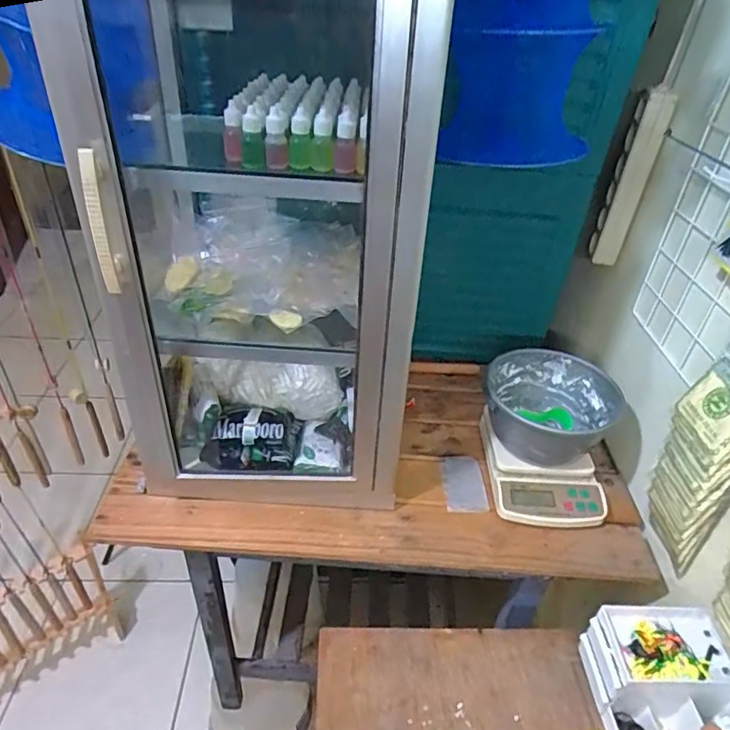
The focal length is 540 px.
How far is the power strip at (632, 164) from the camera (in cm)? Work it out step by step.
Edge pixels: (664, 84), (599, 265)
Actual size ~ 29.7 cm
Apparent size = sqrt((664 - 599)**2 + (265 - 84)**2) = 192 px
Distance from the camera = focal length * actual size / apparent size = 540 * 29.7 / 192 = 83.5 cm
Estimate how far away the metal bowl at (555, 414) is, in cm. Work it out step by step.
Edge pixels: (486, 404), (625, 404)
Actual size ~ 22.0 cm
Apparent size = 625 - 486 = 139 px
Distance from the camera = focal length * actual size / apparent size = 540 * 22.0 / 139 = 85.5 cm
